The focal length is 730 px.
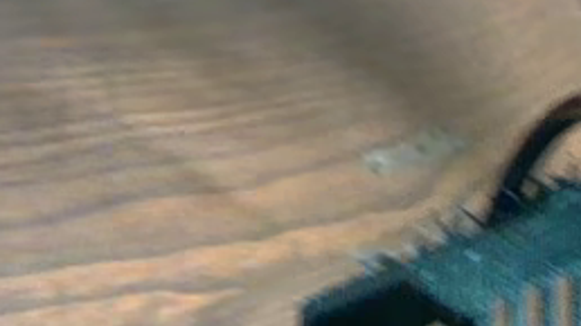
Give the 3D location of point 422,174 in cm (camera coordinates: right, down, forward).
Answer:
(7.8, 0.7, 42.6)

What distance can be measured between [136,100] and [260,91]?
0.215 ft

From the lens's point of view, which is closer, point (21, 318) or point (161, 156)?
point (21, 318)

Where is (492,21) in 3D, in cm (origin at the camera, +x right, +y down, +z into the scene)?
(14.0, -9.8, 50.2)

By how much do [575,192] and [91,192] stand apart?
0.25m

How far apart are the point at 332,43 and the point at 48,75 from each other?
0.509ft

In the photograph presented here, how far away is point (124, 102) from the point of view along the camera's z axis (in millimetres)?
340

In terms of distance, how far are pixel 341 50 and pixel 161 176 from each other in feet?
0.45

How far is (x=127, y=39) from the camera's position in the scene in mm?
350

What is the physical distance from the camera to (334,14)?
0.42 meters

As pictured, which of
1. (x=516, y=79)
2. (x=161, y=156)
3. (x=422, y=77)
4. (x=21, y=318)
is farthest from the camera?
(x=516, y=79)

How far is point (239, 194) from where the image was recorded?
0.36 meters

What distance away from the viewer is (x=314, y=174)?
38.4 centimetres

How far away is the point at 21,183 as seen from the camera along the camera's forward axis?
30.7cm

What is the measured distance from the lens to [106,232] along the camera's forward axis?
0.32 metres

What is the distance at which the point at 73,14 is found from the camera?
0.34 m

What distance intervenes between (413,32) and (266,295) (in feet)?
0.65

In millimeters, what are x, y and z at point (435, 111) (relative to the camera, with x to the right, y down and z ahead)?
(90, -32, 448)

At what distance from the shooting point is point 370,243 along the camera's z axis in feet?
1.28

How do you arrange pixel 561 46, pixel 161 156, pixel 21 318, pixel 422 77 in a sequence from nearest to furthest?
pixel 21 318 < pixel 161 156 < pixel 422 77 < pixel 561 46

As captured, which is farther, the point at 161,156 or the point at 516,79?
the point at 516,79

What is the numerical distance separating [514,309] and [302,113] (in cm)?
29.2

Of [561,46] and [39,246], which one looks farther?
[561,46]
